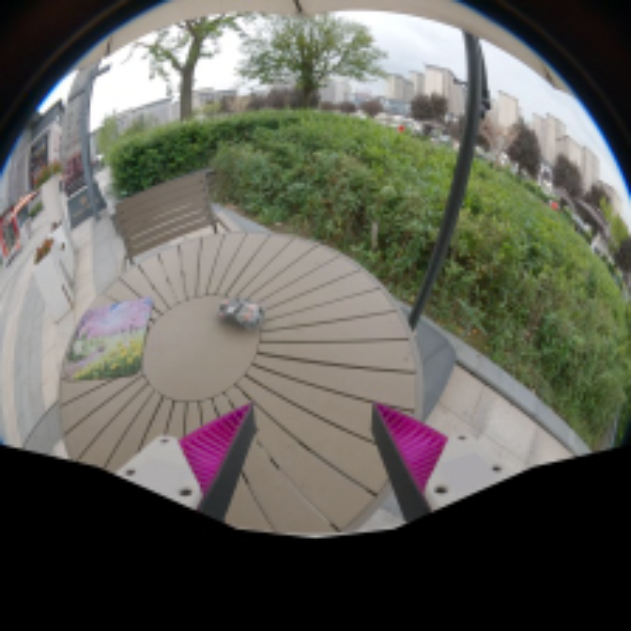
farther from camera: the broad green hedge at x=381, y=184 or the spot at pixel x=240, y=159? Of the broad green hedge at x=381, y=184 and the spot at pixel x=240, y=159, the camera is farther from the spot at pixel x=240, y=159.
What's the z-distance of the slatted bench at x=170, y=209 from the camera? The estimated depth of the slatted bench at x=170, y=209 from the camera is 37.9 inches.
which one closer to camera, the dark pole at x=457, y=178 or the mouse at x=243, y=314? When the dark pole at x=457, y=178 and the mouse at x=243, y=314 are compared by distance to the camera, the closer is the mouse.
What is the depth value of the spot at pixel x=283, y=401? Looking through the camera, the spot at pixel x=283, y=401 is about 14.2 inches away.
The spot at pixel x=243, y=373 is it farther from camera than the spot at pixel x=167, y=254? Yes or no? No
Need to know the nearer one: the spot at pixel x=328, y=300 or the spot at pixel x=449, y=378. The nearer to the camera, of the spot at pixel x=328, y=300 and the spot at pixel x=449, y=378, is the spot at pixel x=328, y=300.
